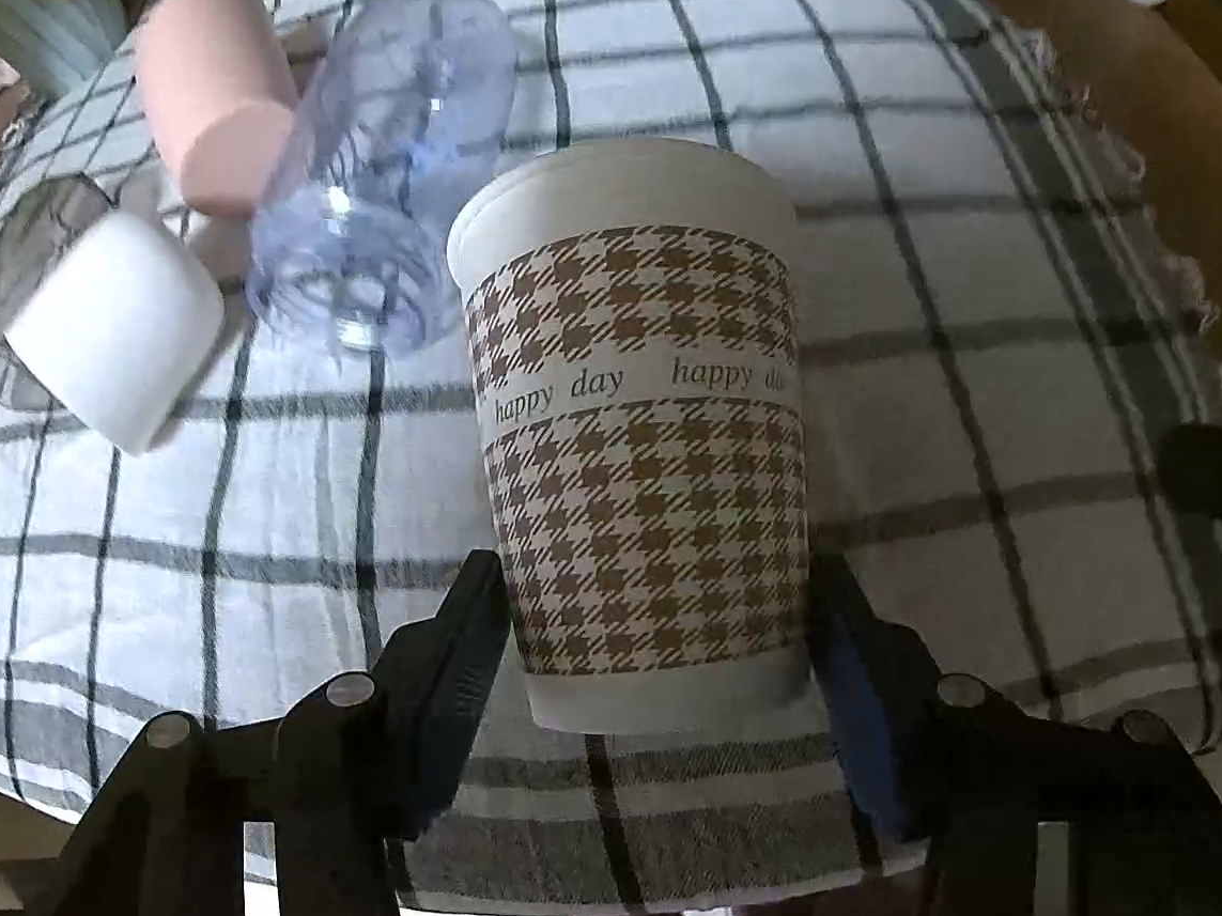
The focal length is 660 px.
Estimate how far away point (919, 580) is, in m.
0.157
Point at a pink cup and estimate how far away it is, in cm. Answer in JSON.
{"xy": [219, 102], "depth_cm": 18.5}
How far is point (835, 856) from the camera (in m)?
0.128
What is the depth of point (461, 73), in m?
0.183
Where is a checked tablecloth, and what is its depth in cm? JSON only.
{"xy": [930, 273], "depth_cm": 19.8}
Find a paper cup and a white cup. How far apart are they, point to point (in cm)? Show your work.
Paper cup: pixel (642, 422), depth ≈ 9.7 cm
White cup: pixel (118, 326), depth ≈ 14.9 cm
Difference across the image ≈ 16.2 cm
Depth difference = 14.9 − 9.7 = 5.2 cm
Straight-line distance = √(difference across the image² + depth difference²) = √(16.2² + 5.2²) = 17.0 cm
